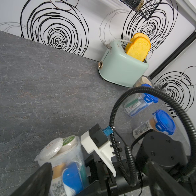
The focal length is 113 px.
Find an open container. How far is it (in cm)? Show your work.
Position in the image: (76, 154)
Edges: (52, 140), (77, 193)
Apparent size = √((77 - 52)² + (193 - 140)²) = 59 px
Physical size ≈ 9.7 cm
Depth = focal length × physical size / apparent size = 113 × 9.7 / 59 = 18.6 cm
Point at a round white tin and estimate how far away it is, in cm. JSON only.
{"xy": [51, 149], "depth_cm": 18.7}
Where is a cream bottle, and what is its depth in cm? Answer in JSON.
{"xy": [58, 185], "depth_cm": 18.7}
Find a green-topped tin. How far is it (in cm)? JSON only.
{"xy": [69, 140], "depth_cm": 20.9}
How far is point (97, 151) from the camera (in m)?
0.21
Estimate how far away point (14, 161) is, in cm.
26.7
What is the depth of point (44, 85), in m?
0.42
